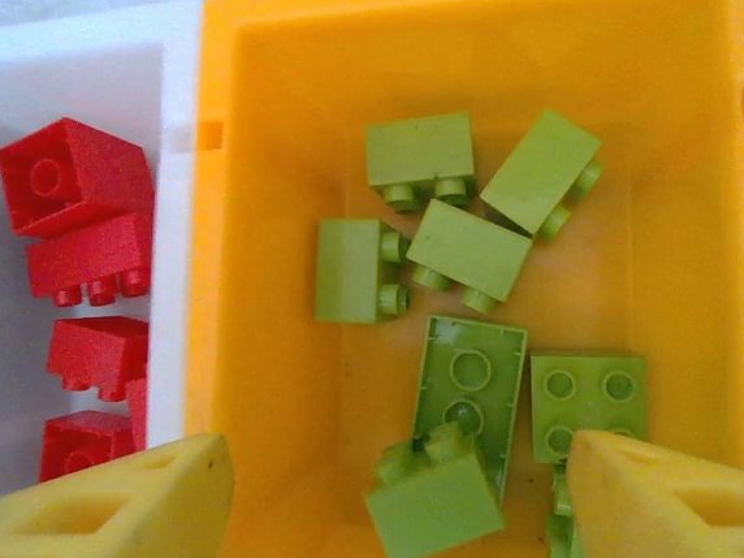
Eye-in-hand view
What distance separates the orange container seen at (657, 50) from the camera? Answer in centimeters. 11.2 cm
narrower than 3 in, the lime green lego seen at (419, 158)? Yes
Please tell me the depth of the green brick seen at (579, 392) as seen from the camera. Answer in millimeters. 147 mm
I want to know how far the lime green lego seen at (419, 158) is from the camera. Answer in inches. 5.9 in
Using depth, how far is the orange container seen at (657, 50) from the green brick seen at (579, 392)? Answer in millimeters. 91 mm
